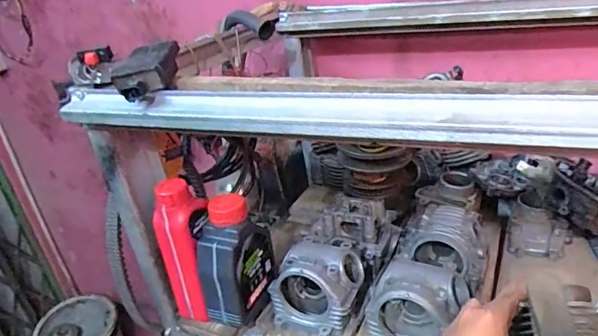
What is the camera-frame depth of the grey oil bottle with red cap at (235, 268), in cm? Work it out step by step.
Edge pixels: (224, 193), (246, 325)
True size across the view ≈ 20.2 cm
Apparent size = sqrt((246 - 224)^2 + (325 - 193)^2) = 134 px
Focal length ≈ 450 px
Distance = focal length * true size / apparent size = 450 * 20.2 / 134 = 67.8 cm
